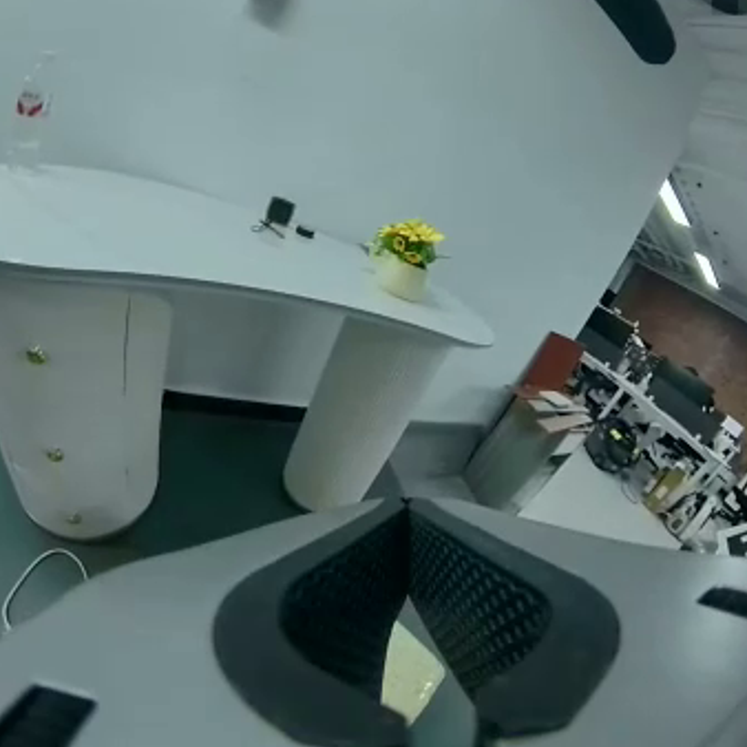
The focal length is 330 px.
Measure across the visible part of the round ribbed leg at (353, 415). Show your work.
Physical size ≈ 24.7 cm
Edges: (314, 399), (400, 435)
Size in the image = √((400 − 314)² + (435 − 399)²) = 93 px
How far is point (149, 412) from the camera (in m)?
0.575
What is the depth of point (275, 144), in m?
0.776
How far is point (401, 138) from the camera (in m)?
0.906
